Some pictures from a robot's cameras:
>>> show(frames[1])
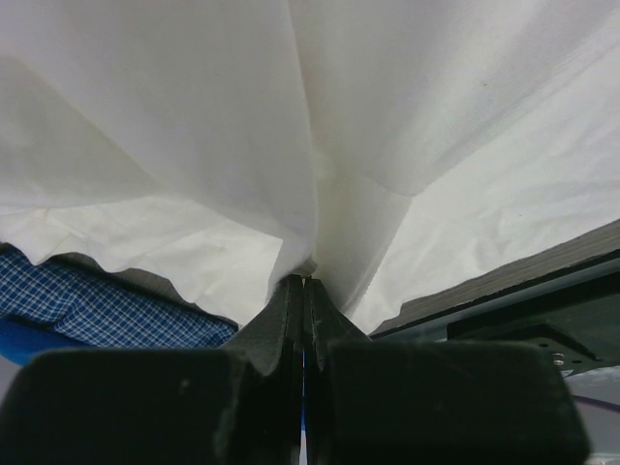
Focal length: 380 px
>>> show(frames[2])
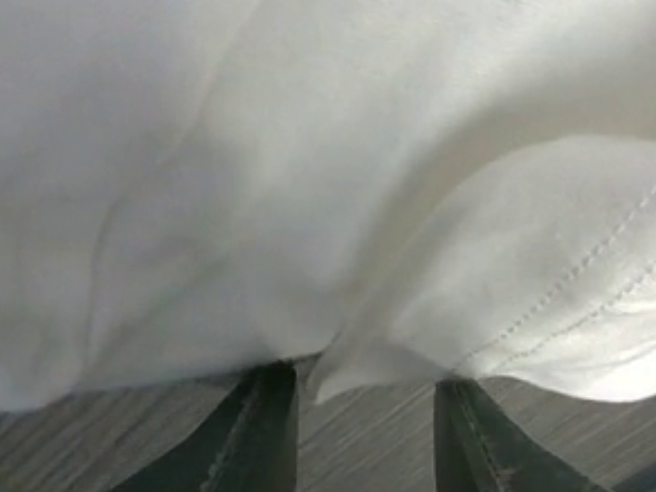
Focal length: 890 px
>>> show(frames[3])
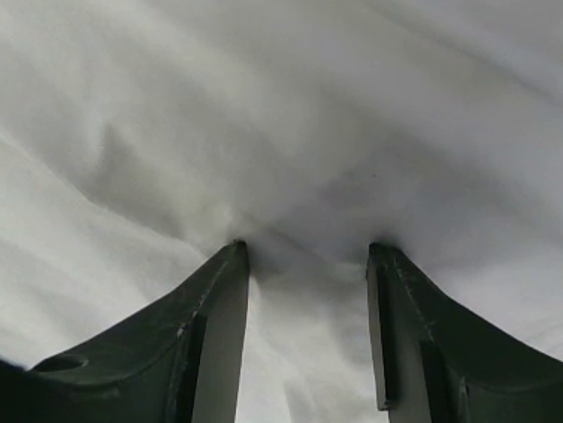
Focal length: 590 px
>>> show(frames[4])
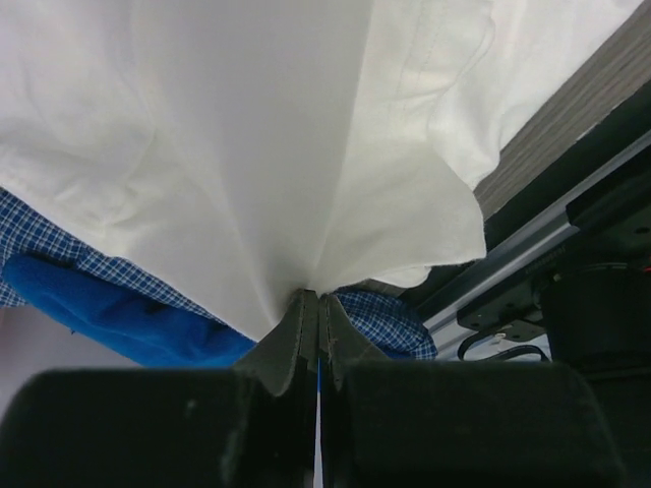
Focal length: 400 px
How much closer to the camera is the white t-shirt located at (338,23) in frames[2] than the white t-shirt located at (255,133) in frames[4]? 0.077 m
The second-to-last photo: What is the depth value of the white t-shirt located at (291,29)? 0.116 m
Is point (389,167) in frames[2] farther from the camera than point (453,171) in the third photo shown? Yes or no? No
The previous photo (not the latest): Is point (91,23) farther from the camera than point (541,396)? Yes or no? Yes
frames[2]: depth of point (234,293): 0.122 m
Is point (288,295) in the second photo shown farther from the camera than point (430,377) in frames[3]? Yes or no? Yes
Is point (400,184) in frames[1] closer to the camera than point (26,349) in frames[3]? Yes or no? Yes
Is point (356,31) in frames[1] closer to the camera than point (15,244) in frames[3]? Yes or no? Yes
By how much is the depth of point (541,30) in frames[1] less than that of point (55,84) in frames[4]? 0.069 m
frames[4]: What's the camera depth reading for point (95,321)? 0.245 m
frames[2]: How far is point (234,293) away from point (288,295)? 0.008 m
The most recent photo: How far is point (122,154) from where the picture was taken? 0.188 m
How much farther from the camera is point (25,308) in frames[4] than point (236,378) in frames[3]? 0.259 m
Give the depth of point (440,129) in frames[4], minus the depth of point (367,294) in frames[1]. -0.062 m
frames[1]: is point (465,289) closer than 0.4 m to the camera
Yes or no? Yes
